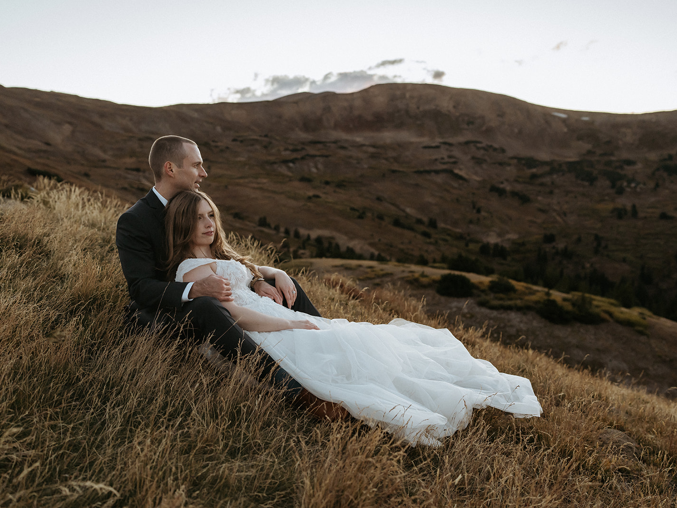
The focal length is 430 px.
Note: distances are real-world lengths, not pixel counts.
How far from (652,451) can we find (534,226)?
68.8 metres

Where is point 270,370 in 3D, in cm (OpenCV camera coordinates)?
(-49, 84, 314)

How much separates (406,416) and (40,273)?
403 centimetres

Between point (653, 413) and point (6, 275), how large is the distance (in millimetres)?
7264

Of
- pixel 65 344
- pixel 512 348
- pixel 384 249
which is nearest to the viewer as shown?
pixel 65 344

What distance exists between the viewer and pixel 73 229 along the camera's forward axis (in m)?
6.54

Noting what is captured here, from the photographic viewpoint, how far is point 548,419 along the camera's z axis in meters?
4.01

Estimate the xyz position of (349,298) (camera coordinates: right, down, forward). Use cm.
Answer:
(22, 85, 835)

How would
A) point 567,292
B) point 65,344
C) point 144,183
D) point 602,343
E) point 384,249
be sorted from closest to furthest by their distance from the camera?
point 65,344, point 602,343, point 567,292, point 384,249, point 144,183

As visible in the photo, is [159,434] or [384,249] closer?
[159,434]

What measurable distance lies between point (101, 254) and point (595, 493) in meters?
6.37

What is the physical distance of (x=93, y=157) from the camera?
70885 millimetres

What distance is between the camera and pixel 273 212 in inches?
1911

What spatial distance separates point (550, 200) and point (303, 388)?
3368 inches

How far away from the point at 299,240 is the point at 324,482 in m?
36.9

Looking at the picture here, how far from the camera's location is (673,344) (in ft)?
47.2

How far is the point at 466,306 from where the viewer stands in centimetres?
1451

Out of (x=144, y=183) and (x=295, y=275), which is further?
(x=144, y=183)

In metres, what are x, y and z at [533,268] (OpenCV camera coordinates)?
(20.84, 1.52, 46.05)

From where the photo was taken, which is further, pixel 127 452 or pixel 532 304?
pixel 532 304

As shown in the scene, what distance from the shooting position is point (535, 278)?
90.9ft

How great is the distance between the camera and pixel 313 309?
440 cm

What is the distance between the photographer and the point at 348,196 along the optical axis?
63.6 metres
